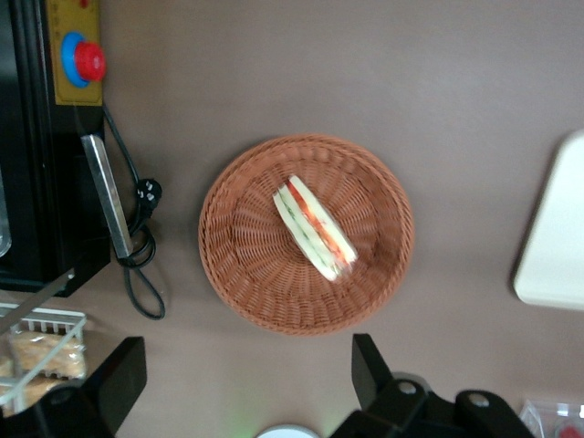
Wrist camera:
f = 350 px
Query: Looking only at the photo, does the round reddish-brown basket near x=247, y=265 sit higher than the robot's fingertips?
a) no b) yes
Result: b)
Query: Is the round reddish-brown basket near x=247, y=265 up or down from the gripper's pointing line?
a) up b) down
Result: b)
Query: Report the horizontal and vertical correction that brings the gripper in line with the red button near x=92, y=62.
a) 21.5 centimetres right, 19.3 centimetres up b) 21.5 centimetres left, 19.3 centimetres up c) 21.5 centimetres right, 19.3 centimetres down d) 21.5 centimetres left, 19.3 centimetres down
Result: b)
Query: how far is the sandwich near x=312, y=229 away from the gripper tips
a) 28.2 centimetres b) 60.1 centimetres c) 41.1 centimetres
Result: a)
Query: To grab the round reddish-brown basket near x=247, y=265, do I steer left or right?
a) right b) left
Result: b)
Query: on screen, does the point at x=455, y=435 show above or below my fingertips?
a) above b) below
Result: b)
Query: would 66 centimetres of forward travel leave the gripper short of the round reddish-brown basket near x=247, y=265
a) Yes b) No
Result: b)
